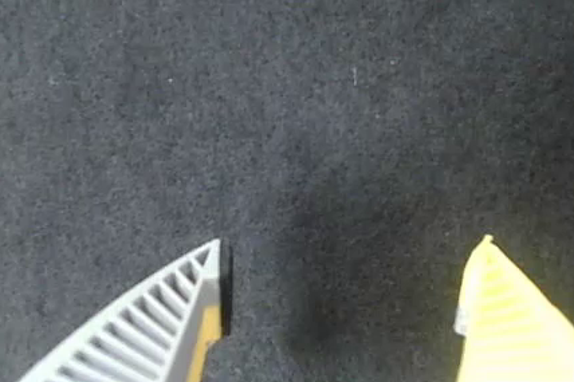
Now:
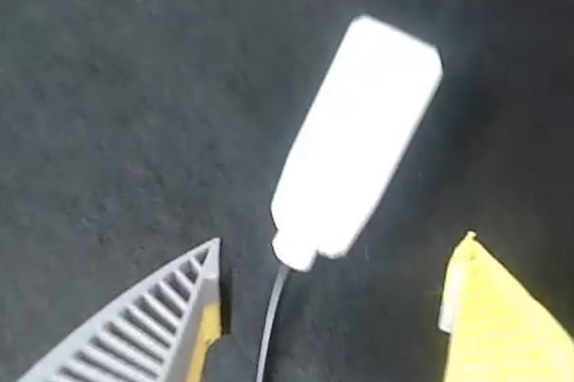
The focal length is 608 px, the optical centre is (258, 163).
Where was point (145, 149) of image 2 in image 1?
out of view
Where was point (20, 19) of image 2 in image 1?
out of view
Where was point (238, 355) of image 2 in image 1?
[421, 182]
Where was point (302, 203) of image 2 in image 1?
moved
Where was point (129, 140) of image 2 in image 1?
out of view
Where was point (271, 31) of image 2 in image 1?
out of view
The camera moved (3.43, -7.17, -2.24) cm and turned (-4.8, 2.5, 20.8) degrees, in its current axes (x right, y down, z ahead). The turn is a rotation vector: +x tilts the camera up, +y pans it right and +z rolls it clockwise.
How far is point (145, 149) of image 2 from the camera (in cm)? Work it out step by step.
In image 1: out of view, so can't triangulate
Estimated depth ~ 16.5 cm
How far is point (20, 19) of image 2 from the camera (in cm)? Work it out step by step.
In image 1: out of view, so can't triangulate
Estimated depth ~ 16.7 cm
